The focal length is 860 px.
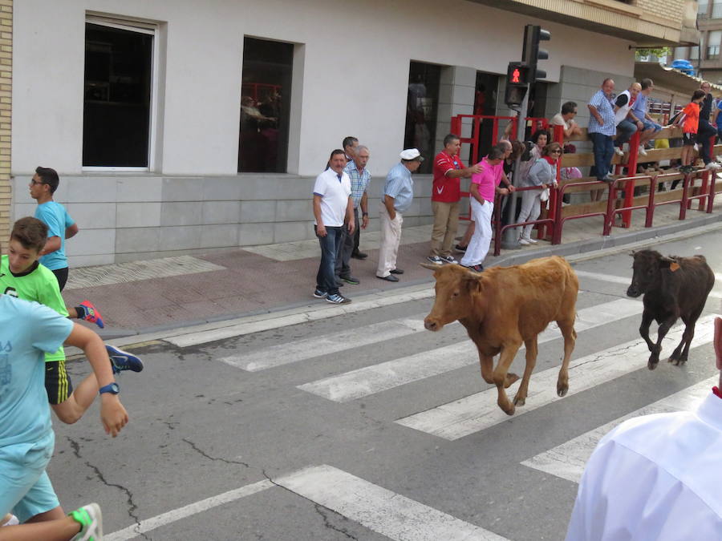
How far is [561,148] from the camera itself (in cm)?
1540

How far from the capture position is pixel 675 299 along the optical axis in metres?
8.57

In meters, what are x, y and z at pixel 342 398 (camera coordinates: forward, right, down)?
(7.68, -0.17, 1.15)

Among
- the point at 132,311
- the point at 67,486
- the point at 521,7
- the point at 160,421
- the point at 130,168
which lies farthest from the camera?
the point at 521,7

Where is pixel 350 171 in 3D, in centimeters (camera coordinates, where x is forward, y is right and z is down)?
(1249, -15, -144)

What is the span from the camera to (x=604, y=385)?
27.1 ft

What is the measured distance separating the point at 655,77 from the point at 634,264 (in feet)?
61.1

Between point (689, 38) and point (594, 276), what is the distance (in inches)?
488

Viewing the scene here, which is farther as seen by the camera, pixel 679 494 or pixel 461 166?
pixel 461 166

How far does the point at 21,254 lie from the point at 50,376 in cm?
72

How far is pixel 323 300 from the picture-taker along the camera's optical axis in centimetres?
1151

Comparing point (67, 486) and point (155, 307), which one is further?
point (155, 307)

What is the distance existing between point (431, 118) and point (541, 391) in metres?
10.6

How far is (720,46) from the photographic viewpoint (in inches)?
2618

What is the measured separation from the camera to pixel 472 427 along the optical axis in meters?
7.06

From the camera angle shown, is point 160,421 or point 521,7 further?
point 521,7

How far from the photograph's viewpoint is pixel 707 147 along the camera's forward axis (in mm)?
19859

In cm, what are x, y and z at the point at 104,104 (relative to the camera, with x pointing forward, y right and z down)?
(1276, -381, -247)

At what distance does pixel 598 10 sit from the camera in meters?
19.3

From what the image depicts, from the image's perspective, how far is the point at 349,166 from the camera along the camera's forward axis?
40.9ft

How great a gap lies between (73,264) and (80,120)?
203cm

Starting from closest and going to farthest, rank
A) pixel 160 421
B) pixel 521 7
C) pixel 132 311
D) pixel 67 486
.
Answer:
pixel 67 486, pixel 160 421, pixel 132 311, pixel 521 7

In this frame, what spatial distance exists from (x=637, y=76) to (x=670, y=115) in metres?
2.27
